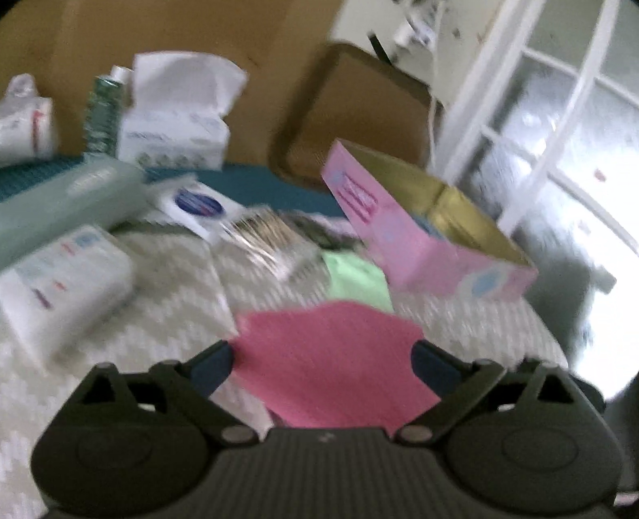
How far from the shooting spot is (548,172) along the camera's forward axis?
0.475 m

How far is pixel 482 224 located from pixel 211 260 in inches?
19.44

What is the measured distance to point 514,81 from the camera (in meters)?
0.529

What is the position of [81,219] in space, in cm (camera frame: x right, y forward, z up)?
(-17.4, 16.8, 3.1)

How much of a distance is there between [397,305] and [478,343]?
0.106 m

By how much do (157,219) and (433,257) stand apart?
260 millimetres

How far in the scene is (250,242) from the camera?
0.823 feet

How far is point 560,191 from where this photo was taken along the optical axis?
464 mm

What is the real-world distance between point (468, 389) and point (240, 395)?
0.121 metres

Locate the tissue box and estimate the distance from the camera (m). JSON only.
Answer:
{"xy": [173, 133], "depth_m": 0.320}

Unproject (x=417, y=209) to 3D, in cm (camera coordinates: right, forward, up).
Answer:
(20.4, 60.3, 10.6)

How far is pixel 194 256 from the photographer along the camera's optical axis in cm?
22.4

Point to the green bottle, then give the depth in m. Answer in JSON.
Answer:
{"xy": [101, 113], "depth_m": 0.257}

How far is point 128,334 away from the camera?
147 mm

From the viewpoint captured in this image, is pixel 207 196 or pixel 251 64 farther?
pixel 251 64

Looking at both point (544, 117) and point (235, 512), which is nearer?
point (235, 512)

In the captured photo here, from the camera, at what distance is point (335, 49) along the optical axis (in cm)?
42.0

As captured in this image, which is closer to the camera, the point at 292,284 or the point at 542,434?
the point at 542,434

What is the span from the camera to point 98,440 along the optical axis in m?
0.045
